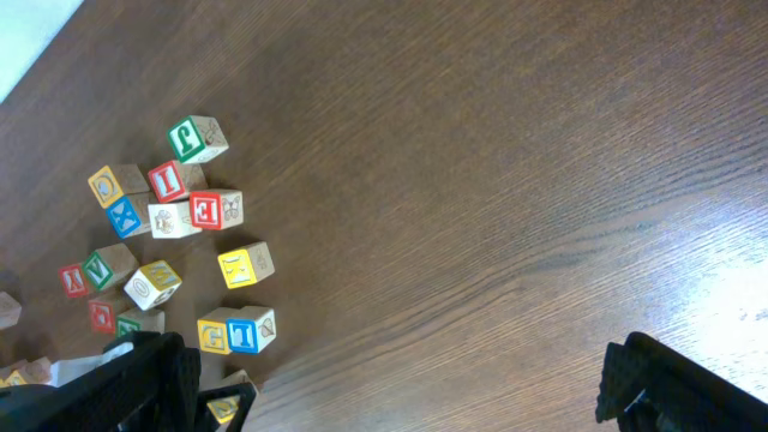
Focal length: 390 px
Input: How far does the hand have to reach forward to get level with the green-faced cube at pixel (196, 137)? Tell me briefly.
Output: Approximately 23.9 cm.
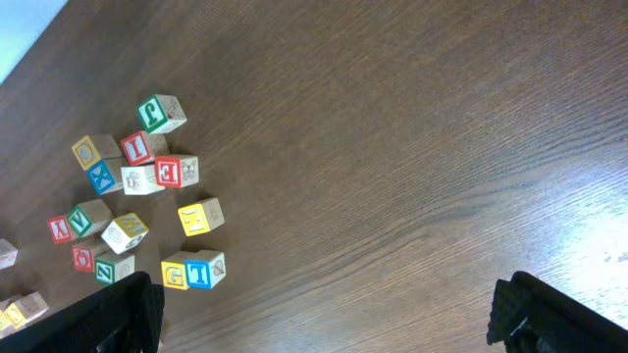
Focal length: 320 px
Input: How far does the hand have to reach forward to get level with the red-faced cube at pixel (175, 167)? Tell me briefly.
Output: Approximately 22.3 cm.
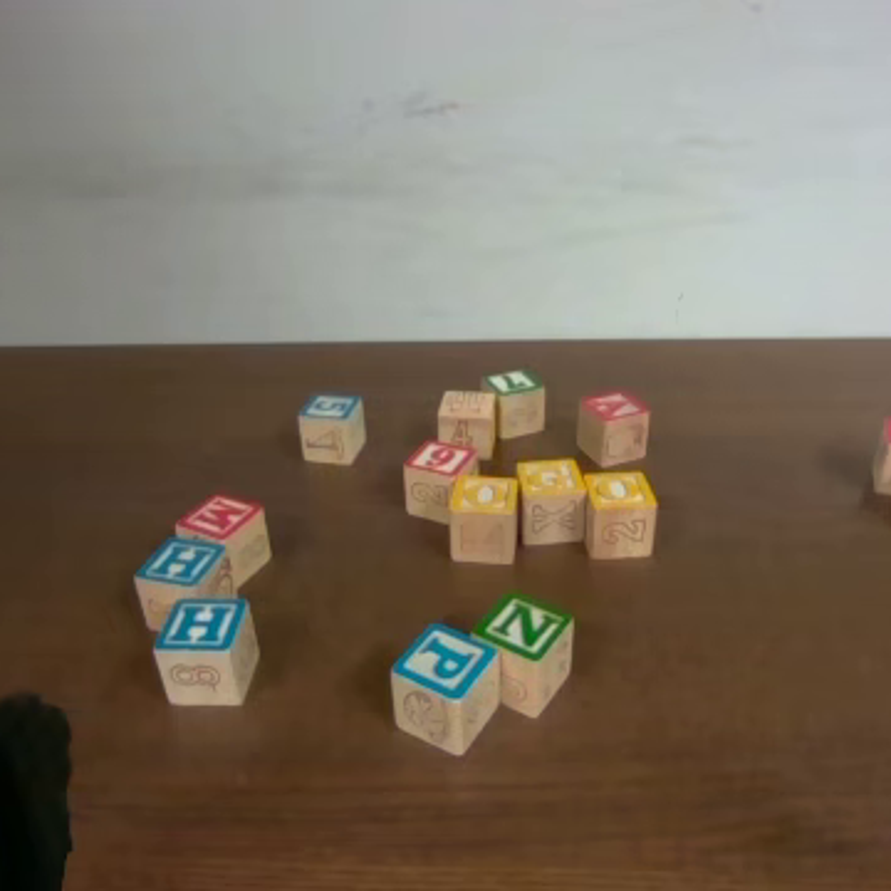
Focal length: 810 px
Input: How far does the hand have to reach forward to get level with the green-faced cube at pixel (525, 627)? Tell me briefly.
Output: Approximately 17.6 cm.
